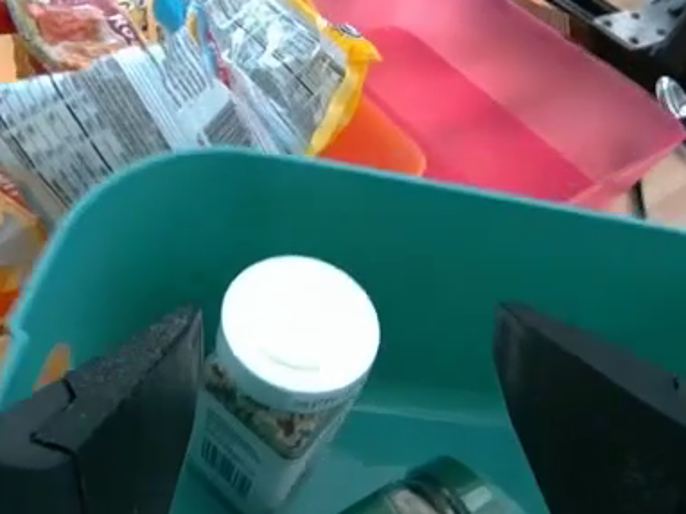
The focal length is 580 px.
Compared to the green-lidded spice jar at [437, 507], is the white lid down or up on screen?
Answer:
up
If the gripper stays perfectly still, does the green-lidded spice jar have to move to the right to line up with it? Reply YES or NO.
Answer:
NO
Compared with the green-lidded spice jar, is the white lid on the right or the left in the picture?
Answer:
left
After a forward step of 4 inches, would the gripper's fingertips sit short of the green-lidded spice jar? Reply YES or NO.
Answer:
NO
